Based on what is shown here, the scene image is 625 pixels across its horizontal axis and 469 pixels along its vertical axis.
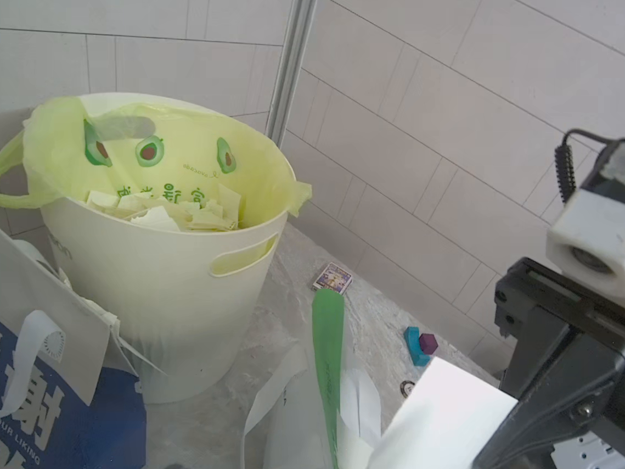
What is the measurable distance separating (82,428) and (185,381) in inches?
7.33

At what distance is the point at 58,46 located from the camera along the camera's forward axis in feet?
1.636

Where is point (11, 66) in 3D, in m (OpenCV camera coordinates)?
(-0.334, -0.175, 0.475)

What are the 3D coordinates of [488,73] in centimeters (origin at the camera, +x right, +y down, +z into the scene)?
(30.3, -25.6, 61.8)

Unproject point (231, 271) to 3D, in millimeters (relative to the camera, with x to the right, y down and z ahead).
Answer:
(-81, 38, 392)

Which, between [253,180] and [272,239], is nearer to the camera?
[272,239]

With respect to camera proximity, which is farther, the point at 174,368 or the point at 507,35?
the point at 507,35

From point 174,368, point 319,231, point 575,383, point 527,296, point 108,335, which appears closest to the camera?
point 575,383

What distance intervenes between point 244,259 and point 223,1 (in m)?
0.445

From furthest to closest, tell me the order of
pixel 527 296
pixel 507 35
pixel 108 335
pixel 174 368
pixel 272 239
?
pixel 507 35
pixel 174 368
pixel 272 239
pixel 108 335
pixel 527 296

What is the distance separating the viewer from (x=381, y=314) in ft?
2.503

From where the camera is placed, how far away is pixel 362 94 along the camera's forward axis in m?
0.762

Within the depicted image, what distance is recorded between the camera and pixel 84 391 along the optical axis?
11.79 inches

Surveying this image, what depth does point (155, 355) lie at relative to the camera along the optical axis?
0.438 m

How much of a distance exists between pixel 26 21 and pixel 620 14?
752 mm

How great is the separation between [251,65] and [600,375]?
73.8 centimetres

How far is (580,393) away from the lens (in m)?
0.160

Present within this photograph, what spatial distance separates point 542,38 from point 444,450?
2.042 feet

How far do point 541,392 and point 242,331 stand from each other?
1.377 feet

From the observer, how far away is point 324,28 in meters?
0.766

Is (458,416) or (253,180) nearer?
(458,416)

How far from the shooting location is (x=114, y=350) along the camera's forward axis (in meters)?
0.303

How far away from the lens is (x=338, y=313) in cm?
35.5
